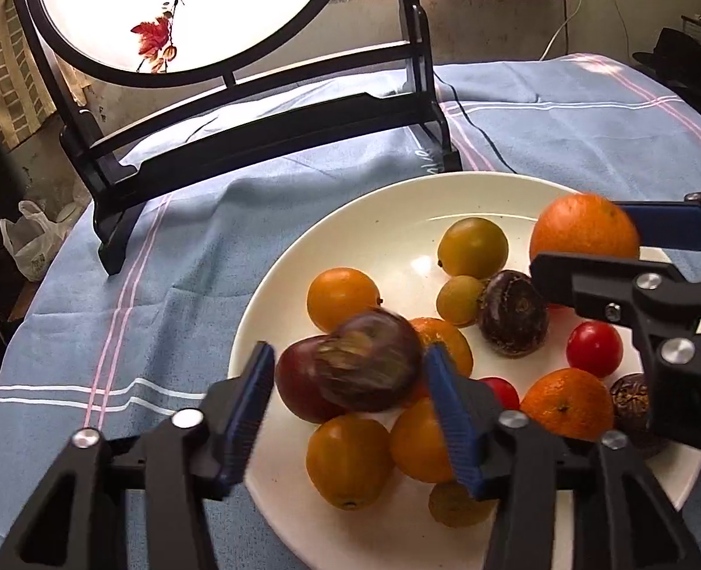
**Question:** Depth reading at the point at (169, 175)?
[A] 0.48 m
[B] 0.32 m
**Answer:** [B]

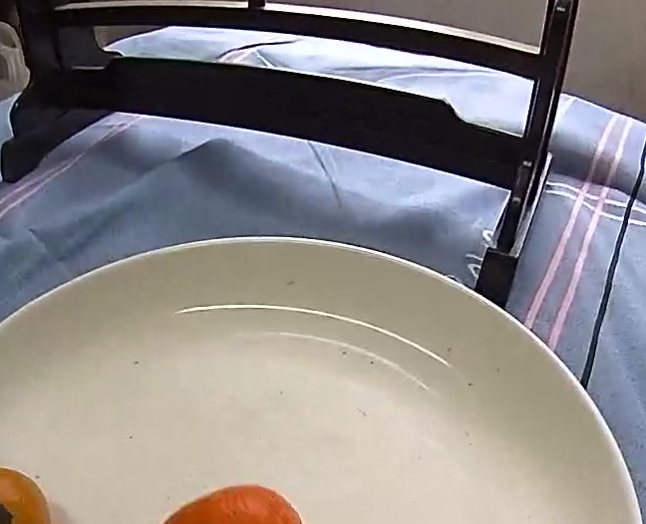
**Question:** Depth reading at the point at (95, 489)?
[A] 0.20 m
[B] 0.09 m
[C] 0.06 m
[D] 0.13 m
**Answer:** [A]

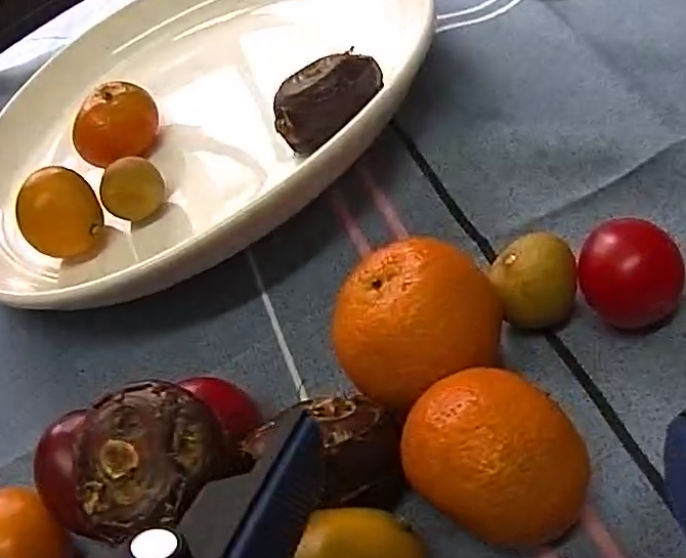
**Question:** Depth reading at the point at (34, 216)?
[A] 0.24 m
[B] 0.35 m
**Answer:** [A]

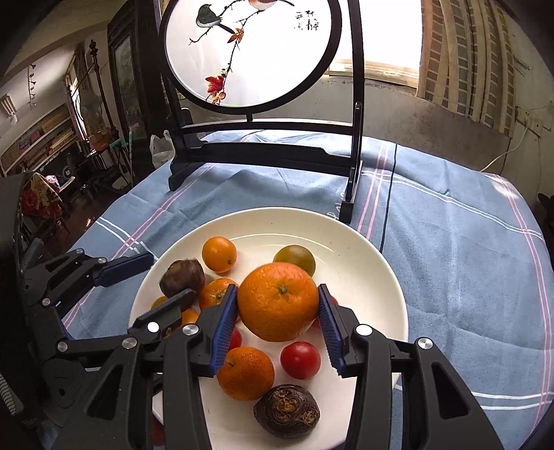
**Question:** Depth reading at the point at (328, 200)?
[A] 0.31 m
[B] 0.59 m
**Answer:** [A]

